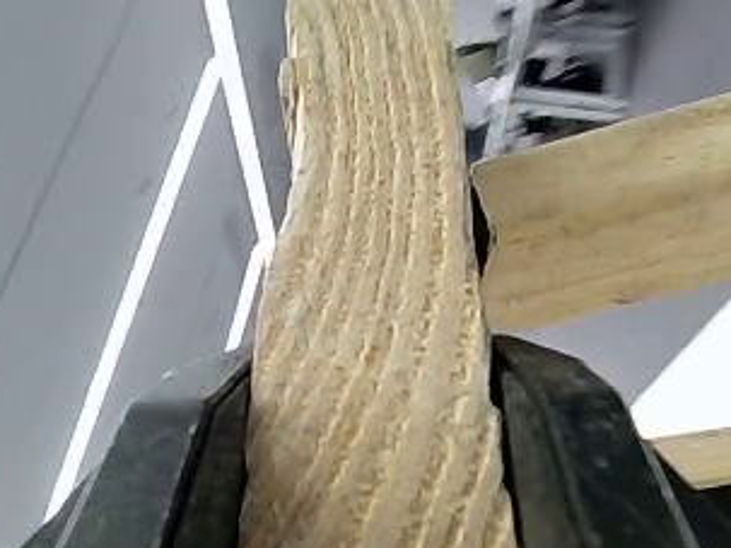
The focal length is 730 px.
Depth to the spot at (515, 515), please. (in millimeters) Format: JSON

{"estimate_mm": 72}

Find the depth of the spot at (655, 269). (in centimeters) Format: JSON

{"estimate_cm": 12.3}

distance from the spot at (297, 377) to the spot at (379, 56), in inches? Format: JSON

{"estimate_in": 2.3}

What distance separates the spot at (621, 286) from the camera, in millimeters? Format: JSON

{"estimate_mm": 126}

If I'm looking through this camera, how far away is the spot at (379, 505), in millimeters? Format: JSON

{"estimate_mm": 75}

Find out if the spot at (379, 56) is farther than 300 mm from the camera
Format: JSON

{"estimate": false}

